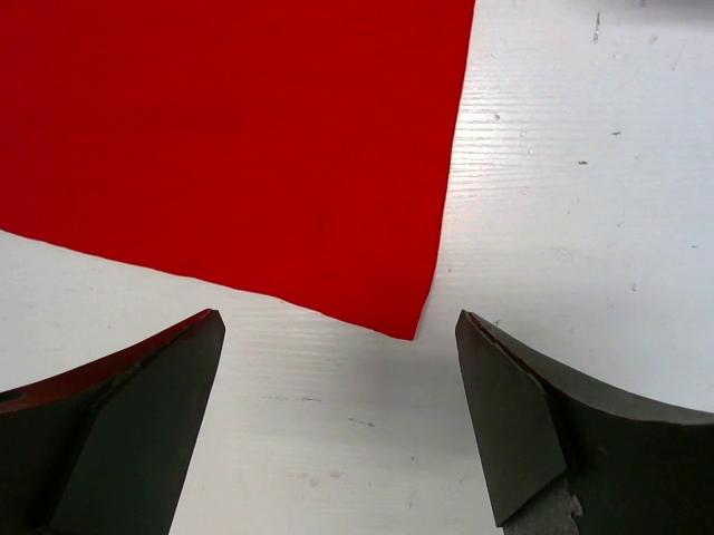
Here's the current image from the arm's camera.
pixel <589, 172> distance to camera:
232 mm.
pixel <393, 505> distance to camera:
273 mm.
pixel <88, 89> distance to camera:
266 mm.
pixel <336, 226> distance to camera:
256 mm.
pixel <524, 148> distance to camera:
236 mm.
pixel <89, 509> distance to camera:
78 mm.
